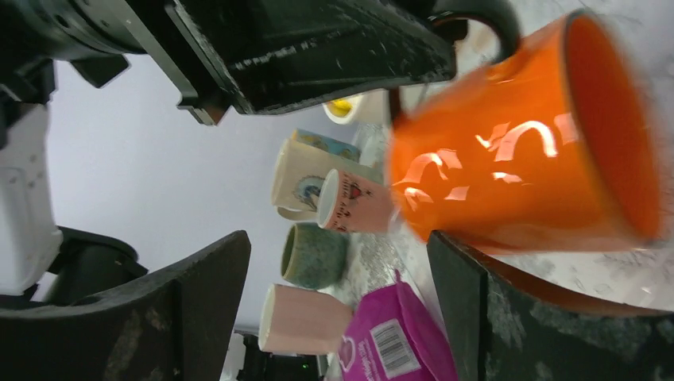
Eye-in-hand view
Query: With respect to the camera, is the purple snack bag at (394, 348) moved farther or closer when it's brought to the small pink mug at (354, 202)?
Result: farther
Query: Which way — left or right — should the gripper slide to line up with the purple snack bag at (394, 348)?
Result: right
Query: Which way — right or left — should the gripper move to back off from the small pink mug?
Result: left
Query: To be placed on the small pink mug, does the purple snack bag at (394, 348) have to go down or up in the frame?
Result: up
